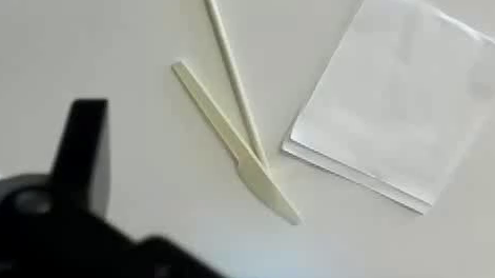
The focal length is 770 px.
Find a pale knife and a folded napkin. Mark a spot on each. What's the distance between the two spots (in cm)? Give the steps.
Pale knife: pixel (234, 142), depth: about 53.1 cm
Folded napkin: pixel (398, 93), depth: about 53.5 cm
Difference across the image: about 11.9 cm
Depth difference = 53.5 - 53.1 = 0.4 cm
Distance = sqrt(difference across the image^2 + depth difference^2) = sqrt(11.9^2 + 0.4^2) = 11.9 cm
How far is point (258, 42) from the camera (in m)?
0.519
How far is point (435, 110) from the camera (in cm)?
54.0
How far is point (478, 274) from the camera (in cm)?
57.6
